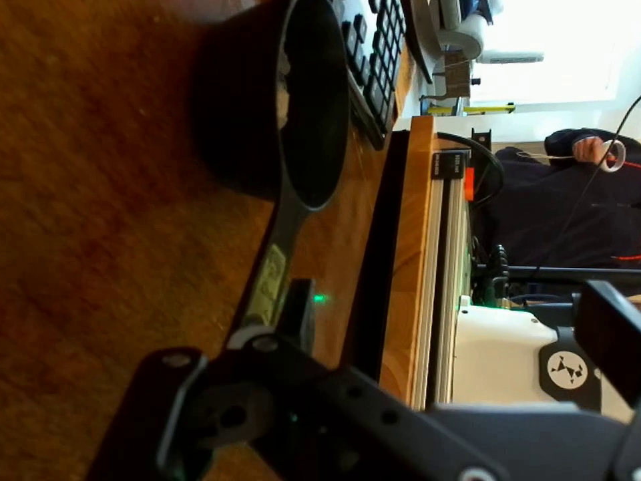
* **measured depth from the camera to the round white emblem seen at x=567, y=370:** 0.460 m
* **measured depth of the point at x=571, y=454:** 0.081 m
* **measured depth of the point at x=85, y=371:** 0.143 m
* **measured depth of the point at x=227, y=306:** 0.214 m
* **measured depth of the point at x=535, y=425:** 0.089 m
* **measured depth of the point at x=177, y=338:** 0.182 m
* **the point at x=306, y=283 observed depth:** 0.152 m
